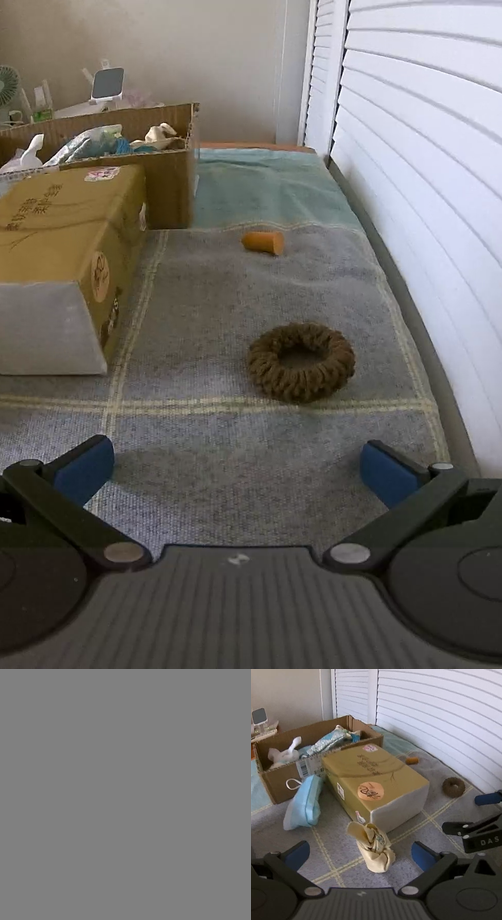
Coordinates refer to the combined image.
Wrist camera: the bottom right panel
Tell me how long the tissue pack located at (x=376, y=785) is, end to end. Measure in cm. Answer: about 15.5 centimetres
From this vantage point, how far off is the grey blanket located at (x=447, y=814)? Measure in cm. Answer: about 23.3 centimetres
